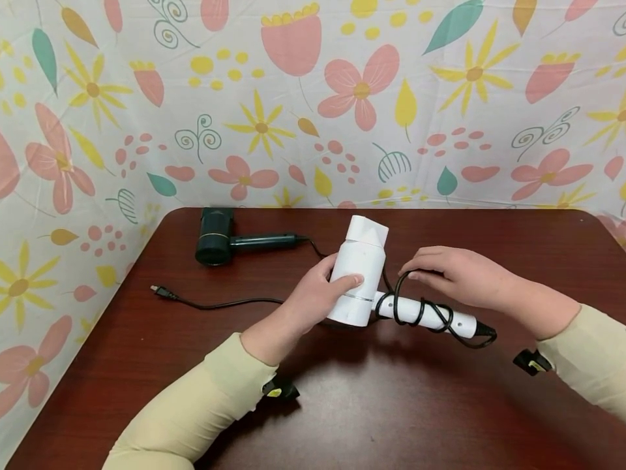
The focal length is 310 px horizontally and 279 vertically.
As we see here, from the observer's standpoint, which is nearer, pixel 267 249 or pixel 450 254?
pixel 450 254

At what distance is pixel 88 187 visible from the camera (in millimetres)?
494

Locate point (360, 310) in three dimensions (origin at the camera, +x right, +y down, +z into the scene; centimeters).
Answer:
(6.2, 10.9, 39.9)

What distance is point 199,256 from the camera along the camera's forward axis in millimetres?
622

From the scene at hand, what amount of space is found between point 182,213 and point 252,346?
529 millimetres

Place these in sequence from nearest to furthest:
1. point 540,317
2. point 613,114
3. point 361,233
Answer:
1. point 540,317
2. point 361,233
3. point 613,114

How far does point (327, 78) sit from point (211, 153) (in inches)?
11.55

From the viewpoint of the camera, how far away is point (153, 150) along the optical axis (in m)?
0.667

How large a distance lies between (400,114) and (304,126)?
17.4 centimetres

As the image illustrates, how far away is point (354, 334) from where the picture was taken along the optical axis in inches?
20.84

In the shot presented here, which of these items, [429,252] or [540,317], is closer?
[540,317]

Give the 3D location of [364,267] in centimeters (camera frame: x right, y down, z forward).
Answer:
(6.8, 4.7, 40.4)

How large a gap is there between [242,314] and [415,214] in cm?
49.0

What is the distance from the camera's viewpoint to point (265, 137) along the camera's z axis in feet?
1.964

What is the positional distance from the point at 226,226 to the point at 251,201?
0.394 ft

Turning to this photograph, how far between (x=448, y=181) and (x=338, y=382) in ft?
1.611

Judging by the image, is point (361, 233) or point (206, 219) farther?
point (206, 219)

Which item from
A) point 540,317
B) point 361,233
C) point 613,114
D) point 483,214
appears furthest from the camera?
point 483,214

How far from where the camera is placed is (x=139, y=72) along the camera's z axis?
1.739 feet

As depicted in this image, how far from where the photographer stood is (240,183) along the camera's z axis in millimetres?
713

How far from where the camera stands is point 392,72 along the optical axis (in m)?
0.489

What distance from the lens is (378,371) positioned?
0.474 metres

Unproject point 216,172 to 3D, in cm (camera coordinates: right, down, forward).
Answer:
(-21.0, -15.3, 68.9)
